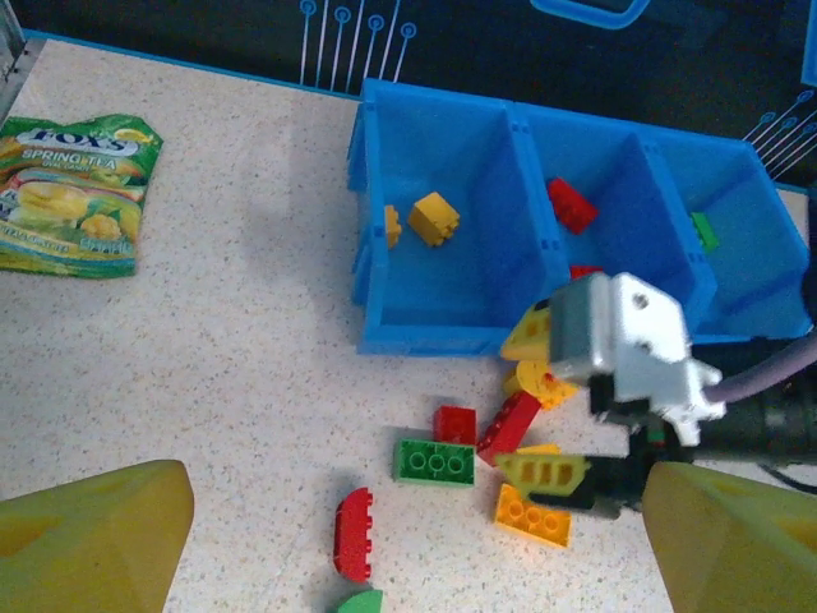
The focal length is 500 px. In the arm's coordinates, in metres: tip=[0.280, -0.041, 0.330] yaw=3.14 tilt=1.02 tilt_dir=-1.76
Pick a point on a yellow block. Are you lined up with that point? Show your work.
Yellow block: pixel (435, 220)
Going straight down, the gripper lands at: (291, 562)
Offset right in the picture: about 0.102 m
Offset up in the picture: about 0.307 m
Picture right, in the arm's axes = (cos(yaw), sin(yaw)) = (cos(3.14), sin(3.14)) = (-1.000, 0.002)
Picture up, in the arm's axes = (-sin(yaw), cos(yaw)) = (-0.002, -1.000)
Move = offset right * picture right + offset up * picture up = 0.102 * (-1.000, 0.002) + 0.307 * (-0.002, -1.000) = (-0.103, -0.307) m
Target = tip + move = (0.280, -0.041) + (-0.103, -0.307) = (0.177, -0.348) m
Distance to move = sqrt((-0.103)^2 + (-0.307)^2) = 0.324 m
Lined up (within 0.02 m)? 0.324 >= 0.02, so no
